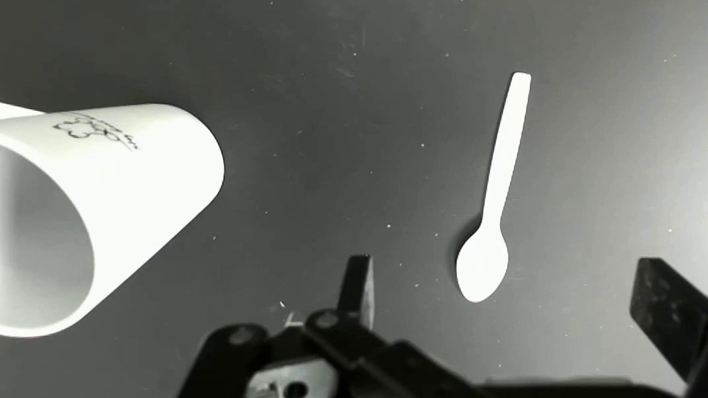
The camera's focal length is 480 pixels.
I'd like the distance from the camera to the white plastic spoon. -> I'd estimate 0.309 m.
